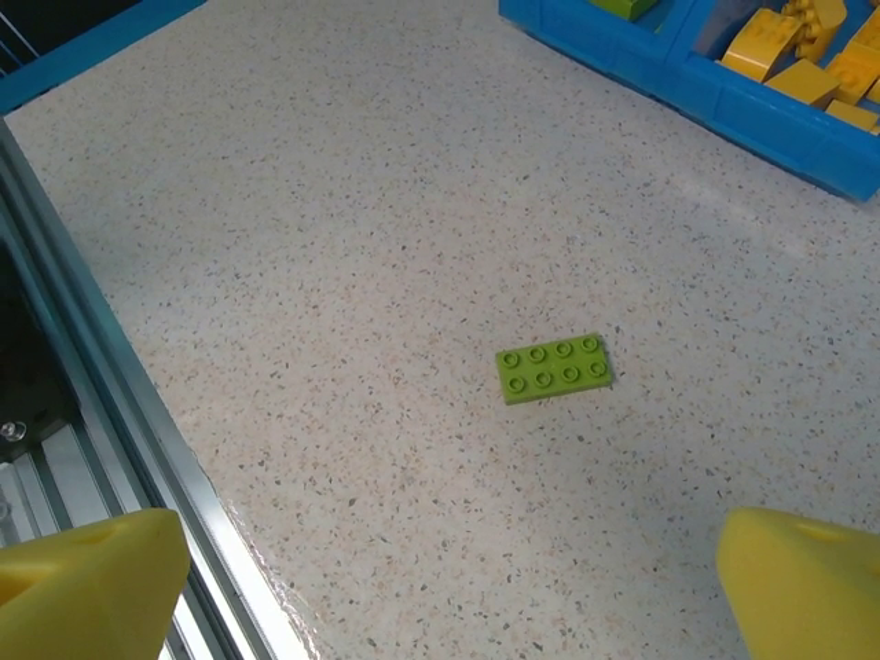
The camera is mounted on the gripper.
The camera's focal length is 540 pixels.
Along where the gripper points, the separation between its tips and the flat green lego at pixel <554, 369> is 21.1 centimeters.
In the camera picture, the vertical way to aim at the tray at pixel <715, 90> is up.
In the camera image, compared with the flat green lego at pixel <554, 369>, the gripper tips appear lower.
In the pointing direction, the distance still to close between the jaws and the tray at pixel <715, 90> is 31.4 centimeters.
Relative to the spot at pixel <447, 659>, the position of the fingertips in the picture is higher.
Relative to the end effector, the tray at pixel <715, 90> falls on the right.
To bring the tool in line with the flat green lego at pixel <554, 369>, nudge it right.
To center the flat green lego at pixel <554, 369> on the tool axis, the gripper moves 6.5 centimeters to the right and 8.8 centimeters down.
